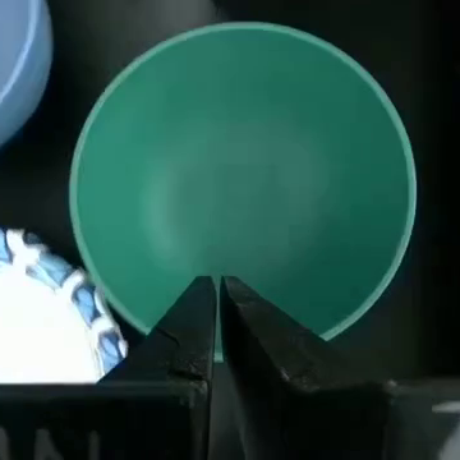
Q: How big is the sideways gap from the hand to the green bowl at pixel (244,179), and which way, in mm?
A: 22 millimetres right
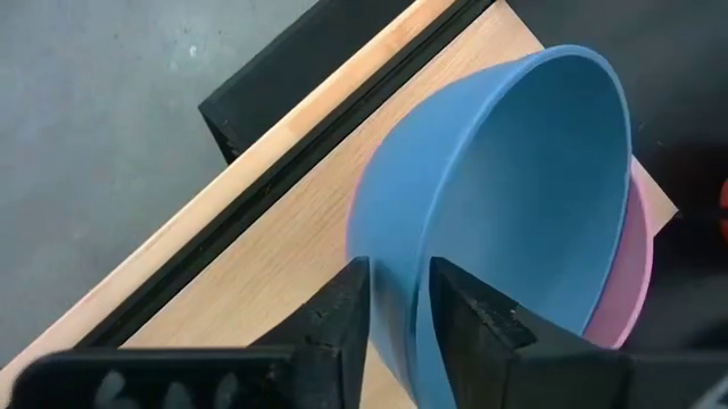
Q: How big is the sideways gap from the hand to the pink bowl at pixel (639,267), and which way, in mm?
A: 125 millimetres right
